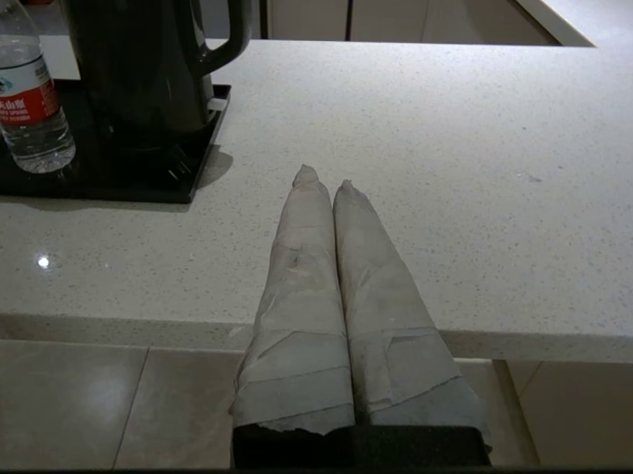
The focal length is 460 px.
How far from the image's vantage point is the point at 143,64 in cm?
43.2

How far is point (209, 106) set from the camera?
0.526 m

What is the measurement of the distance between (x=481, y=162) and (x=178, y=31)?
347 mm

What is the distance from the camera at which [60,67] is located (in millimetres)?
623

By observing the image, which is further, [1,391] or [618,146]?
[1,391]

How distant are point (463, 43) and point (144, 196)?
135.1cm

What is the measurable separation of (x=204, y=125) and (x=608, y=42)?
708 mm

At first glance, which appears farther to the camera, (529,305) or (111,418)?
(111,418)

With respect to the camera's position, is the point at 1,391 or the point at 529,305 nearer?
the point at 529,305

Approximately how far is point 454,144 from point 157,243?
0.353 meters

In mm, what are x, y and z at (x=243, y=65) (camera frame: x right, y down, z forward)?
(-109, -252, 664)

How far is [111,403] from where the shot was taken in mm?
1121

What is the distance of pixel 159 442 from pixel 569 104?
3.494 ft

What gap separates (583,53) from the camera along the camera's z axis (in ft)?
2.460

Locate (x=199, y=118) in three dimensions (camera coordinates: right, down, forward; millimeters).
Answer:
(-128, -129, 491)

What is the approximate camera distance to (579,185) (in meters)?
0.496

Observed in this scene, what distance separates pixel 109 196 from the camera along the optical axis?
1.387 feet

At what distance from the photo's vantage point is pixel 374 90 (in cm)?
63.2

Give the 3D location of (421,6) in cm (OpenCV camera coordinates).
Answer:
(40.2, -89.1, 177.2)

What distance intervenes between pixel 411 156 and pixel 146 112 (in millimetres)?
290

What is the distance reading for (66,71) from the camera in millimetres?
613

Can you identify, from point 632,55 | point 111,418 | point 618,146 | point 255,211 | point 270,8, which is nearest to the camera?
point 255,211

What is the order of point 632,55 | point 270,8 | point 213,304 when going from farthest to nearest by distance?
point 270,8 → point 632,55 → point 213,304
